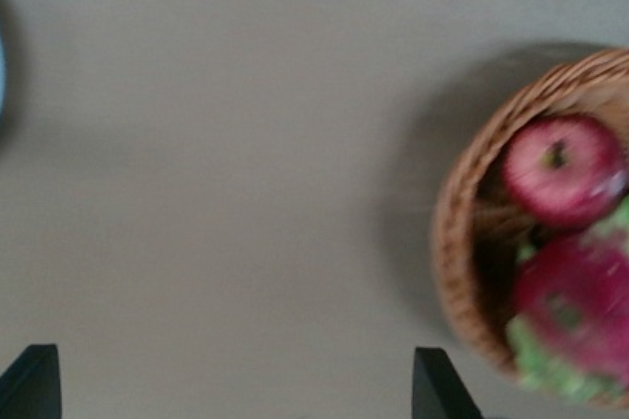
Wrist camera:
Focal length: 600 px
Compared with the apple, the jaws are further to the left in the image.
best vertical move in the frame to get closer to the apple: up
